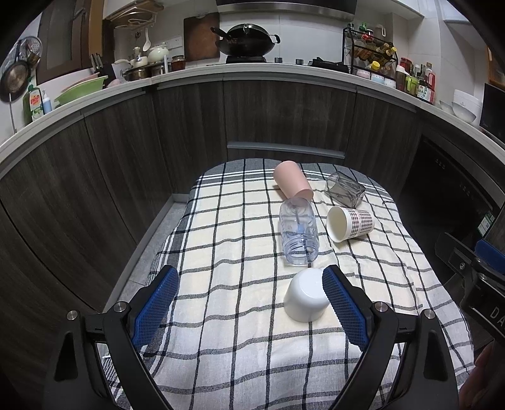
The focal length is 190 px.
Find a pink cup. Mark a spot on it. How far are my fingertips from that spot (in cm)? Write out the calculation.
Where the fingertips would meet: at (250, 263), depth ≈ 13.1 cm
Pink cup: at (290, 178), depth ≈ 44.6 cm
Forward = object depth - fingertip depth = 44.6 - 13.1 = 31.5 cm
Right of the fingertips ≈ 9.4 cm
Down from the fingertips ≈ -11.8 cm
Total distance = sqrt(forward^2 + right^2 + down^2) = sqrt(31.5^2 + 9.4^2 + (-11.8)^2) = 34.9 cm
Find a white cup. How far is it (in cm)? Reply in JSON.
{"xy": [344, 222], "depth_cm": 33.7}
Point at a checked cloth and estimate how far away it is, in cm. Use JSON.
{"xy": [227, 346], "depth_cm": 21.9}
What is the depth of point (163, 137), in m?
0.92
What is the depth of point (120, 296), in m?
0.71
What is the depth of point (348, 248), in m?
0.35
